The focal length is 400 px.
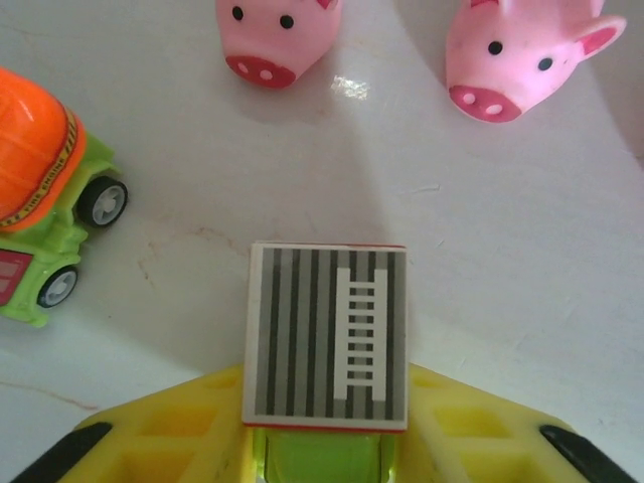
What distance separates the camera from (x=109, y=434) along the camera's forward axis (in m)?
0.061

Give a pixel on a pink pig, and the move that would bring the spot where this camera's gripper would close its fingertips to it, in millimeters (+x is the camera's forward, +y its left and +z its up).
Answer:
(276, 35), offset (-5, 11, 80)

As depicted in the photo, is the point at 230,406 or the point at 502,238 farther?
the point at 502,238

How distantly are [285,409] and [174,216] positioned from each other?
62 millimetres

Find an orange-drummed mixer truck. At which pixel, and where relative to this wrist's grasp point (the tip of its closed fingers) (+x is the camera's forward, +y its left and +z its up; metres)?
(40,191), offset (-0.018, 0.055, 0.043)

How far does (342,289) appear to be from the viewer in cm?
6.3

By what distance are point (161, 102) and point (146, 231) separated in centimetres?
3.6

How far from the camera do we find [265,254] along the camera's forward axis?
0.208 feet

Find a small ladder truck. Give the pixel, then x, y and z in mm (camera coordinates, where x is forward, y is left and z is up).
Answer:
(327, 322), at (62, -1, -13)

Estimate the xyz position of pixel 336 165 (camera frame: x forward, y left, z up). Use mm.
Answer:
(104, -4, 20)

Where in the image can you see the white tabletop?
[524,252]

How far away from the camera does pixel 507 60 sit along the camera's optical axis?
8.5 centimetres

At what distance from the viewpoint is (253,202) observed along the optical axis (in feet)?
0.337

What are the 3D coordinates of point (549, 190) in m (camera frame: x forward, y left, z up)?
(0.102, -0.060, 0.013)

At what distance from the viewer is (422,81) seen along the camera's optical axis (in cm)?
10.7

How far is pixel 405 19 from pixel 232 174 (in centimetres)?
6.5

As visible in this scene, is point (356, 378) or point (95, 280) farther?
point (95, 280)

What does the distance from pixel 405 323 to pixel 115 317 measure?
0.246ft

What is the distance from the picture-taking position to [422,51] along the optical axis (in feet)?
0.356

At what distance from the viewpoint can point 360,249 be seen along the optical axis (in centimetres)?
6.4
